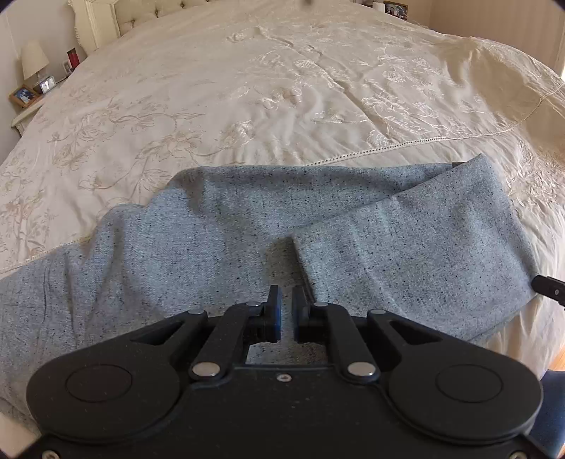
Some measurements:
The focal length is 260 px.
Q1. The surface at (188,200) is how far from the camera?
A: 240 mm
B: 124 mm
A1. A

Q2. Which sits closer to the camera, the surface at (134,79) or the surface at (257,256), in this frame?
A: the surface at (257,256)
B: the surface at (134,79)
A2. A

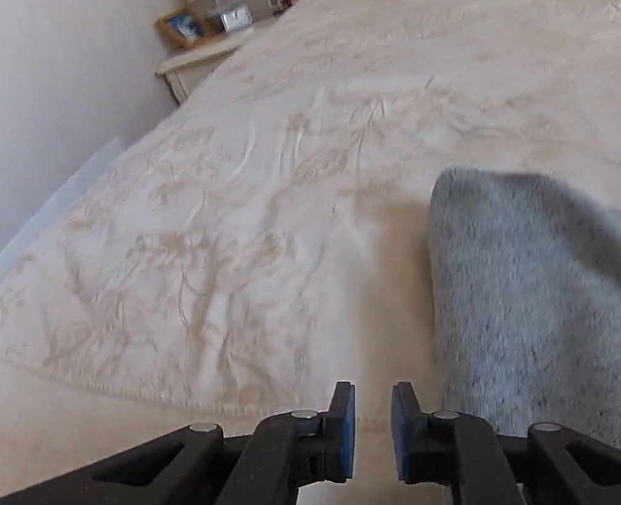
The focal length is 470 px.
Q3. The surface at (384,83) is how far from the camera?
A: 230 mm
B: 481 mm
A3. B

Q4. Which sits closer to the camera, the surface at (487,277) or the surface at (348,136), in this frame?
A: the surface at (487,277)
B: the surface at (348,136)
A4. A

